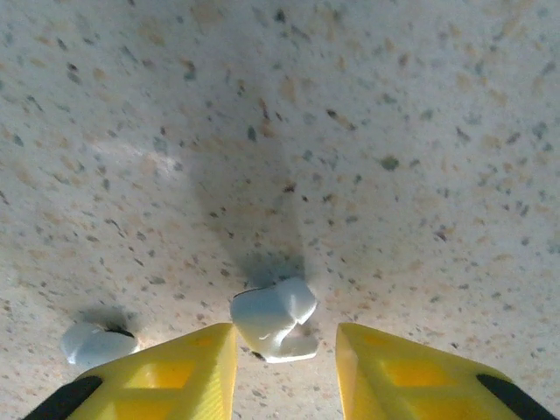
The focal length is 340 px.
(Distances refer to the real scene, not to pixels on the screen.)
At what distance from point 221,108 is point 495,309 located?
0.092 metres

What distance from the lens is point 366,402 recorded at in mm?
63

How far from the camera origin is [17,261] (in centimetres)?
9.7

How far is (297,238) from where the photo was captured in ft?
0.287

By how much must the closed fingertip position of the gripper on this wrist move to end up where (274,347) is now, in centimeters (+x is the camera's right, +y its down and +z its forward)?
(-0.3, 0.3, 0.2)

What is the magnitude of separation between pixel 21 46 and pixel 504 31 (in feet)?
0.301

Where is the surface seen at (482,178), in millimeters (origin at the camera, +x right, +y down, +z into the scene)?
(45, -8, 76)

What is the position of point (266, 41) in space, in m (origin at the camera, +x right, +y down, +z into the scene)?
(-0.003, -0.032, 0.064)

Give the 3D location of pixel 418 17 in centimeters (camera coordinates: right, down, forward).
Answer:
(2.5, -3.5, 6.1)

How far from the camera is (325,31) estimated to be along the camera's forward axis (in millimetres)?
63

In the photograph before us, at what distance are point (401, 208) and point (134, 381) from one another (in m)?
0.068

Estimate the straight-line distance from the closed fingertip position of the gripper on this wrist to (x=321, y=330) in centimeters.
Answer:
1.7

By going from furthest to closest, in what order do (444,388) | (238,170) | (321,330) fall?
(321,330) > (238,170) > (444,388)

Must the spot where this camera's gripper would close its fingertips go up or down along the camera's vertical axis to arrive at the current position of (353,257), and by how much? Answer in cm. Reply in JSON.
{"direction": "up", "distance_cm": 2.3}

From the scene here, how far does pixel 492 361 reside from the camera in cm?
10.9

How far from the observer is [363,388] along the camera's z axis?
0.212 ft

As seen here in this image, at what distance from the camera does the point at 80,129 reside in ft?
0.247

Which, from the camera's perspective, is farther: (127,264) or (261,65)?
(127,264)

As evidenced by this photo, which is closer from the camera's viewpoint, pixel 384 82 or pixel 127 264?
pixel 384 82

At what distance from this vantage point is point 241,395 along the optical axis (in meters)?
0.127

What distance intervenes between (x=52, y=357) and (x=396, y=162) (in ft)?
0.433

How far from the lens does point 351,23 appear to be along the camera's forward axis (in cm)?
6.2

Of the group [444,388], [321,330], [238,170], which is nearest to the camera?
[444,388]

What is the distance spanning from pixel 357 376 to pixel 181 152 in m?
0.061

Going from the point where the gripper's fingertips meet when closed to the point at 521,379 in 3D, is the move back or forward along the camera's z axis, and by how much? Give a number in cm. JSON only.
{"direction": "forward", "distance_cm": 2.0}

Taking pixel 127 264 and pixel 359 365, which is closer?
pixel 359 365

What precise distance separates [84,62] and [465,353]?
12.9 centimetres
